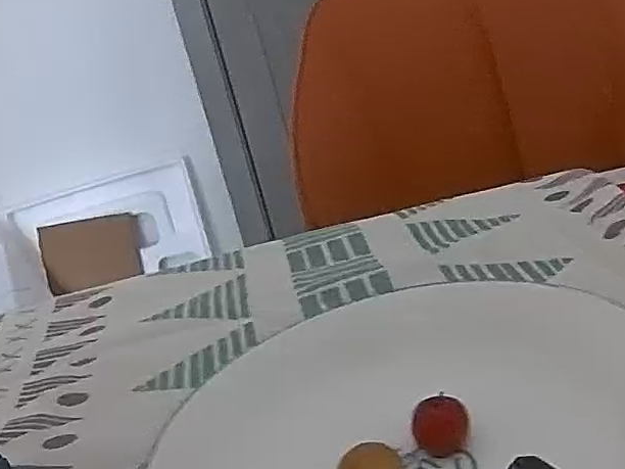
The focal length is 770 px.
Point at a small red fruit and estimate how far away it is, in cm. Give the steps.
Location: (438, 416)
Opposite edges: (440, 394), (440, 457)
Apparent size = 457 − 394 = 63 px
Real size ≈ 2.5 cm
Depth = focal length × real size ÷ apparent size = 770 × 2.5 ÷ 63 = 30.6 cm
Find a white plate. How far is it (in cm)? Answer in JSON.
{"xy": [558, 375], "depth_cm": 29.6}
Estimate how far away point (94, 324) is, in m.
0.522
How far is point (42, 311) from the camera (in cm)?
57.8
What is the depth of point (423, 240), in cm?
49.9
